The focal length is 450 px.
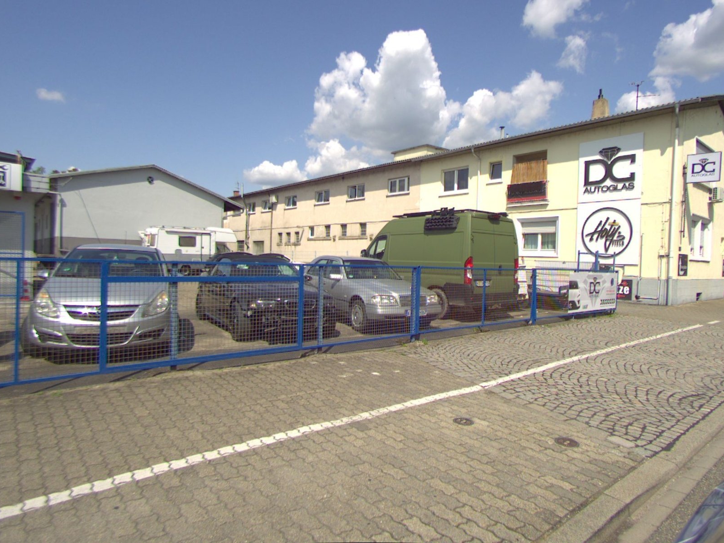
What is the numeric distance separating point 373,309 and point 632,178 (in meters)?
14.8

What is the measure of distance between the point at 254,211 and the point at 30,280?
40285mm

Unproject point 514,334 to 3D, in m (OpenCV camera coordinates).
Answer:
(2.98, 1.19, 8.74)

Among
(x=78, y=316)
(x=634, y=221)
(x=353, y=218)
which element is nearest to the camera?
(x=78, y=316)

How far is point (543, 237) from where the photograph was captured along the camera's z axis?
20.9 m

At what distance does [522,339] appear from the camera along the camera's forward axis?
8215 mm

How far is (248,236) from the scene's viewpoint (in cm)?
4419

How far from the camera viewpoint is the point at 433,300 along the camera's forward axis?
29.0 feet

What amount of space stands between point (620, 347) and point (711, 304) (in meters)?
12.2

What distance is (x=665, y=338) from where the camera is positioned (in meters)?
8.88

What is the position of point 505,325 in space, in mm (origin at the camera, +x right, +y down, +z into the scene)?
(3166, 1144, 9892)

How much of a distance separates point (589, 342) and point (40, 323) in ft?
27.7

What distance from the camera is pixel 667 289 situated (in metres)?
16.8

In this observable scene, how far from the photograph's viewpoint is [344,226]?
107 feet

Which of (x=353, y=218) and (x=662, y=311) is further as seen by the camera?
(x=353, y=218)

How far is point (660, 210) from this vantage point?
16984 millimetres

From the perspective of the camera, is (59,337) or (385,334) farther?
(385,334)

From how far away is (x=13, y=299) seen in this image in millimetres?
4095

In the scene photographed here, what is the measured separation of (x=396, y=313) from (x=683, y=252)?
14.1 metres

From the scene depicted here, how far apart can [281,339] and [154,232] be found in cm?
2099

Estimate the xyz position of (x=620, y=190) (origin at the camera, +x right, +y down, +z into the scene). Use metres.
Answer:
(10.48, -3.18, 18.06)

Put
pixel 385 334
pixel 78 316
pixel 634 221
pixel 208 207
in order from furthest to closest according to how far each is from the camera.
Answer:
pixel 208 207, pixel 634 221, pixel 385 334, pixel 78 316

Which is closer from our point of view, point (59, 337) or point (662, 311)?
point (59, 337)
